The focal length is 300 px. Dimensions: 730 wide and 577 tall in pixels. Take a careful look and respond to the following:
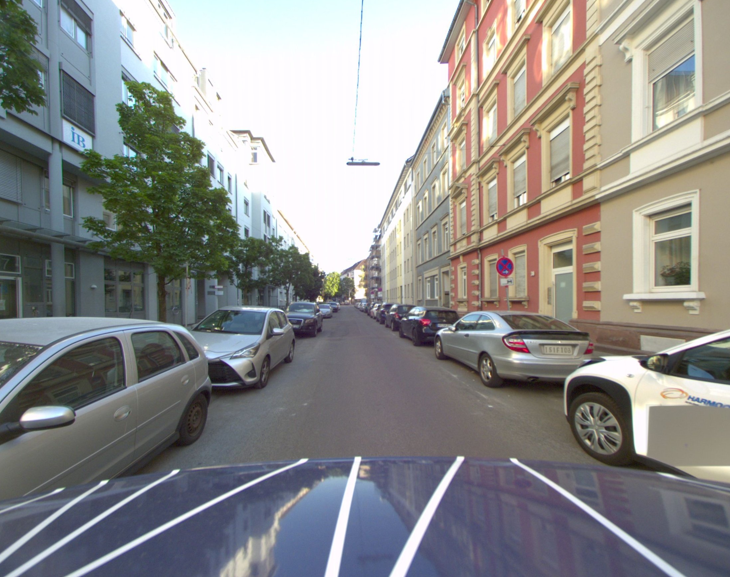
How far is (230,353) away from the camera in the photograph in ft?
16.9

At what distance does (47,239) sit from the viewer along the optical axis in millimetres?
9341

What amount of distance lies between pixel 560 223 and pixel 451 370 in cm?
625

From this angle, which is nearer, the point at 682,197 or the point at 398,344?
the point at 682,197

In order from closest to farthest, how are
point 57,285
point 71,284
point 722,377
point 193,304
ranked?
point 722,377 → point 57,285 → point 71,284 → point 193,304

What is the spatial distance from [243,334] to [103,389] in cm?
490

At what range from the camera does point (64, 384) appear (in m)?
2.02

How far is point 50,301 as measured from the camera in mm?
11583

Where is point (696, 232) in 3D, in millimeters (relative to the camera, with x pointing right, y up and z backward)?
(6409, 1065, -6083)

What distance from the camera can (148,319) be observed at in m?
14.7

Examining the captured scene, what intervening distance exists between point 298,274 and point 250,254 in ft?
50.7

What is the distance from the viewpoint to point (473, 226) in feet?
52.8

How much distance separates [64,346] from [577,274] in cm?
1098

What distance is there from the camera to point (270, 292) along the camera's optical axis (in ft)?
131

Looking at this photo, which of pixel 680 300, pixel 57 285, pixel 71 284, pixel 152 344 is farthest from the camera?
pixel 71 284

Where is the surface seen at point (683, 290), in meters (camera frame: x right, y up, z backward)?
(6.77, -0.07, -6.60)

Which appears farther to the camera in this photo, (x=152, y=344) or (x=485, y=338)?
(x=485, y=338)

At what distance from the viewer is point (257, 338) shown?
5809mm

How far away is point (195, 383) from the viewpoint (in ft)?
11.1

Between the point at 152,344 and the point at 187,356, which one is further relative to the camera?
the point at 187,356

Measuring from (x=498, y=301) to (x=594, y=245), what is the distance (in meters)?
5.44

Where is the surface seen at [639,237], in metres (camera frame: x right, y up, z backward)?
(6.36, 1.16, -7.23)

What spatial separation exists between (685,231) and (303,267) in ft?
89.5
